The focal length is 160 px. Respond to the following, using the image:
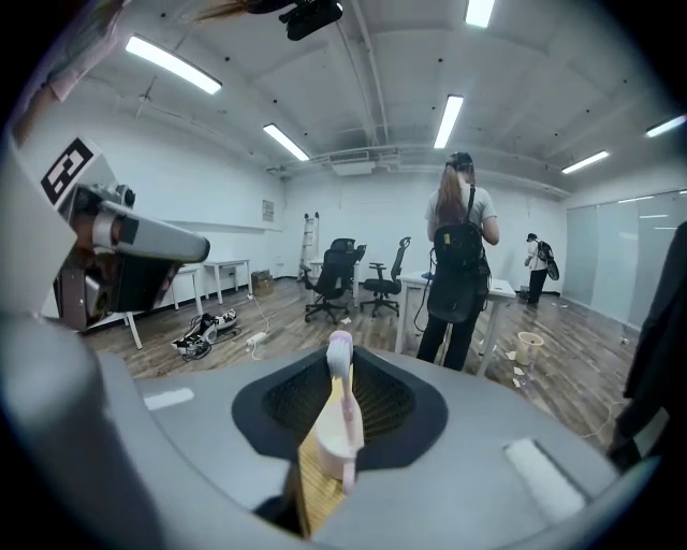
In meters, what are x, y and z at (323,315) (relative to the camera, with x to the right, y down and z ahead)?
(-0.276, 0.641, 2.258)

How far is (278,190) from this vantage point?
4.211 metres

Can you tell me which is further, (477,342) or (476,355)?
(477,342)

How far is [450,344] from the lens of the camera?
2.922ft

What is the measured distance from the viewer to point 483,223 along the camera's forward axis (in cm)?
69.3

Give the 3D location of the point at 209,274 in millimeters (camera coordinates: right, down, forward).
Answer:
(-2617, 79, 2667)

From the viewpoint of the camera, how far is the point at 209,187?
2402 millimetres

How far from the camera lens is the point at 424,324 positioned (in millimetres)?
1948

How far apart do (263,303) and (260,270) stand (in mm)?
1692

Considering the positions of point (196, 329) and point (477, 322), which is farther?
point (477, 322)

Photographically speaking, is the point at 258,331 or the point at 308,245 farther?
the point at 308,245

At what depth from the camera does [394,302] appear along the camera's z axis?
8.340 feet

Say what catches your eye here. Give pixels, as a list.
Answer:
- pale pink toothbrush (340,355)

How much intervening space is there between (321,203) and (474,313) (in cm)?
417.9

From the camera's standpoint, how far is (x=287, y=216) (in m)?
4.531

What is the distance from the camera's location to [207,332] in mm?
1346

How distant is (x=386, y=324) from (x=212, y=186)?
3931 mm

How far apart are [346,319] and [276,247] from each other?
3.372 m
